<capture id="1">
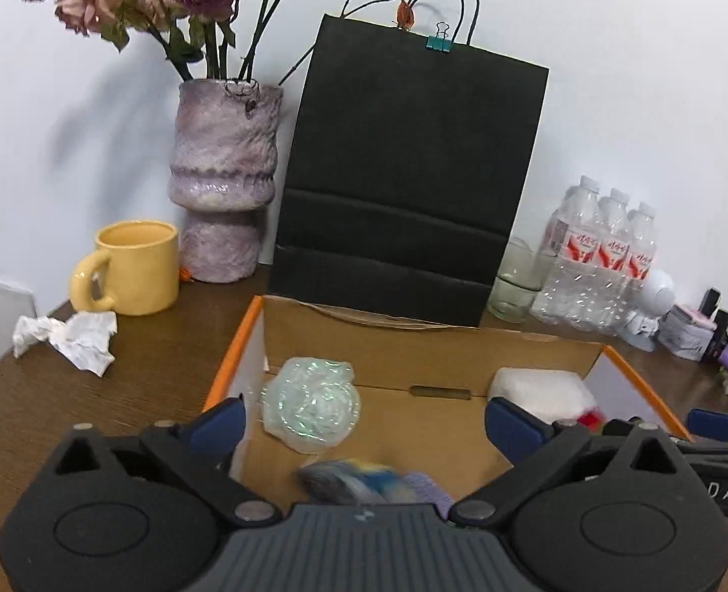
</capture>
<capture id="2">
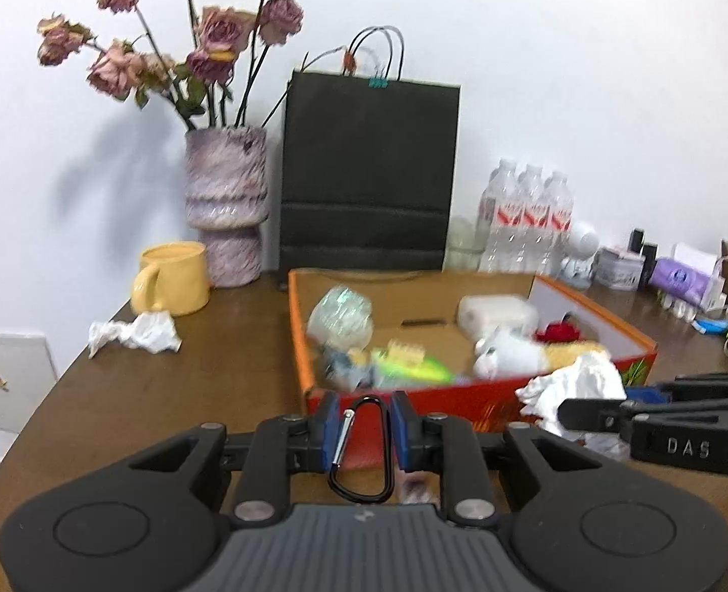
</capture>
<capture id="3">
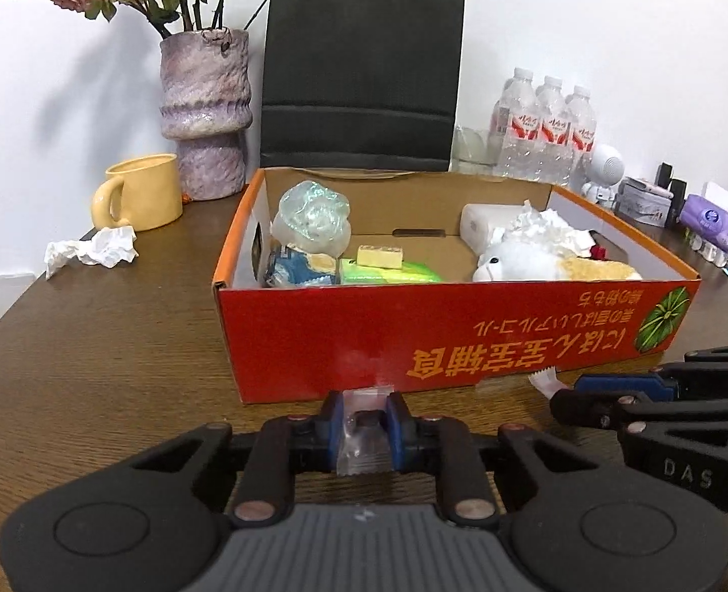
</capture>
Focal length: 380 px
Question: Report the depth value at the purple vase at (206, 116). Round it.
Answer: 41 centimeters

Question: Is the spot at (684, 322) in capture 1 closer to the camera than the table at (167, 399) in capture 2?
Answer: nope

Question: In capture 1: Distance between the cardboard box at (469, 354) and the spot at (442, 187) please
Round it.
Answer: 18 centimeters

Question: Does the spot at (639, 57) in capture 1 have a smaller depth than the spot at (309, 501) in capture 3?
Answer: nope

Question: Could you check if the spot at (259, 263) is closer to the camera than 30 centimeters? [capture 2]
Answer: nope

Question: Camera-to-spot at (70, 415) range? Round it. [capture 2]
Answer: 25 centimeters

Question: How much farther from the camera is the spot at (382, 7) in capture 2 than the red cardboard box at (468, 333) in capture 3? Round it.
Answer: 34 centimeters

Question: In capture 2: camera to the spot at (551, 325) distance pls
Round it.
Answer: 38 centimeters

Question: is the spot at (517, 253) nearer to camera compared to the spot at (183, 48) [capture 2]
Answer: nope

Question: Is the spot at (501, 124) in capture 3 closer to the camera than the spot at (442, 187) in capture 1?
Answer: nope

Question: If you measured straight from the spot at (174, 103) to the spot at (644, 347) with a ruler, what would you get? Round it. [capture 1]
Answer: 84 centimeters

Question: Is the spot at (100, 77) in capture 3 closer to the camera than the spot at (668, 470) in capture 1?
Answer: nope

